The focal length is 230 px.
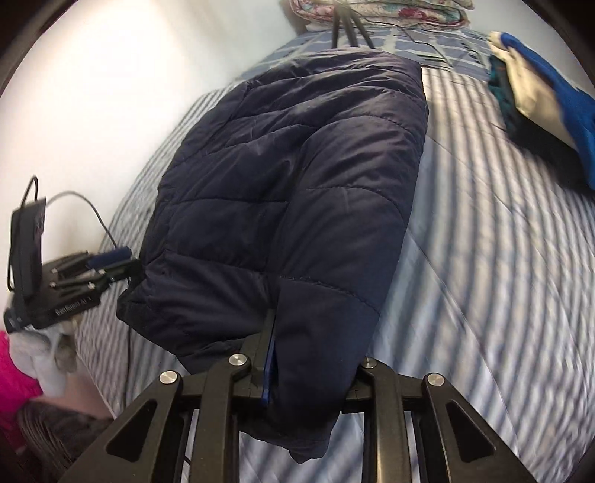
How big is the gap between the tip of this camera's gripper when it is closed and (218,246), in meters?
0.081

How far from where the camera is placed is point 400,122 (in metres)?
0.115

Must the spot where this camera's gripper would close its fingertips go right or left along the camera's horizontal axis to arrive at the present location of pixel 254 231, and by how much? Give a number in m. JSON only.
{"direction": "left", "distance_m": 0.032}

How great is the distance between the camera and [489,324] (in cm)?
12.8

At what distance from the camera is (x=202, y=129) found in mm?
242

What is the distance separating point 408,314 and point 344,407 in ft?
0.374

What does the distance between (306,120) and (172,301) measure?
0.579 feet

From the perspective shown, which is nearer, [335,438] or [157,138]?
[335,438]

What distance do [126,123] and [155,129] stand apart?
0.276 ft

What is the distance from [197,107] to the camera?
18.64 inches

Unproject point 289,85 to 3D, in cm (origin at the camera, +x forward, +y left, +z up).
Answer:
(21.4, 1.1, 20.2)

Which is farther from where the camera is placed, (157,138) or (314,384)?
(157,138)

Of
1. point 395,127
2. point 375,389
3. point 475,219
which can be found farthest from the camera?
point 475,219

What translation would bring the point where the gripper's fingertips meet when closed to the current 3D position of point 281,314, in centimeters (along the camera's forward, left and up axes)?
(-3.3, 0.9, 1.2)

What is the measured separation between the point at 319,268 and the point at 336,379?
4.5 centimetres

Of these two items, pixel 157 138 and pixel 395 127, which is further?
pixel 157 138

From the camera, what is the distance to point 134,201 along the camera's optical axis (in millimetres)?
375

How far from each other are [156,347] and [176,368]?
0.049 meters

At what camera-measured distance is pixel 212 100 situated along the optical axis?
47.2 cm

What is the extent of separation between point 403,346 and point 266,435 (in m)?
0.119

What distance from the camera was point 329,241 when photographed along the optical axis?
0.322ft

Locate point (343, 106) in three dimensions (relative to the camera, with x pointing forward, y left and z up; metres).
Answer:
(0.149, -0.034, 0.117)

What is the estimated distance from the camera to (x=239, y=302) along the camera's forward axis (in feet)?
0.479

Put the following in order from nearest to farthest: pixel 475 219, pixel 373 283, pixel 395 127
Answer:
pixel 373 283, pixel 395 127, pixel 475 219

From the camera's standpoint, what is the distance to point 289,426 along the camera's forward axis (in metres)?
0.075

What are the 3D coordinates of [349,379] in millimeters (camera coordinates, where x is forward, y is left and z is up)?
(74, -18, -44)

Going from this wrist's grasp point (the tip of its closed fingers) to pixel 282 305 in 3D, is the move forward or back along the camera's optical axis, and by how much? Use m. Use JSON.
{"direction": "back", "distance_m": 0.031}
